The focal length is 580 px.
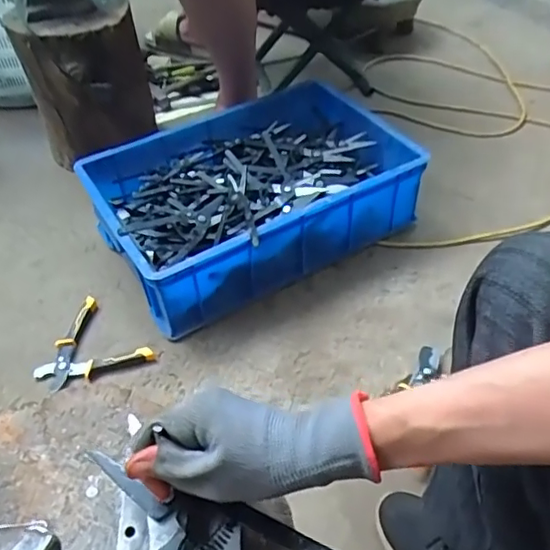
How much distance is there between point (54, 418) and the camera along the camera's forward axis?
0.47m

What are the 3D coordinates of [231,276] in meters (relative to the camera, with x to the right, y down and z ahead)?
(-0.068, 0.002, 0.899)

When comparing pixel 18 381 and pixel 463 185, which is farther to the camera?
pixel 463 185

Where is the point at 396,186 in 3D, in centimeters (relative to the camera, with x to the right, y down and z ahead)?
(20.1, -14.6, 95.2)

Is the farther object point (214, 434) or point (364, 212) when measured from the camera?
point (364, 212)

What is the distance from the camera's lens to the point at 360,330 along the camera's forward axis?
0.90 m

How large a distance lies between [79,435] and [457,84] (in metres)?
1.21

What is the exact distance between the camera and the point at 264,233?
842mm

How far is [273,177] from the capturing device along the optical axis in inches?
37.72

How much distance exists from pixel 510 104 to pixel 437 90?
0.550 ft

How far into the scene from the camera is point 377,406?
34.2 cm

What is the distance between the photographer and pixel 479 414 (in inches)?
12.42

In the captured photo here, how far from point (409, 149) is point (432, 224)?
0.14 metres

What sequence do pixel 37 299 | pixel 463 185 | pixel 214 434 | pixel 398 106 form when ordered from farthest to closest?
1. pixel 398 106
2. pixel 463 185
3. pixel 37 299
4. pixel 214 434

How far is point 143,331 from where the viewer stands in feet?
3.02

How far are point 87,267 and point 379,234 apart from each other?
0.52 metres

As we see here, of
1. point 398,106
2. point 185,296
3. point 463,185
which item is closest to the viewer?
point 185,296

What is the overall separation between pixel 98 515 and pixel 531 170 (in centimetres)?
101.5

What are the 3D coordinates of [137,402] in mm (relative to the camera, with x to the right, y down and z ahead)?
(-114, 105, 476)

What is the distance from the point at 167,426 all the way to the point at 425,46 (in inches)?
56.46

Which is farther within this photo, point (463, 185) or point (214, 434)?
point (463, 185)

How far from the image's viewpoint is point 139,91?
1191mm

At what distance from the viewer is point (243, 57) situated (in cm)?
108.4
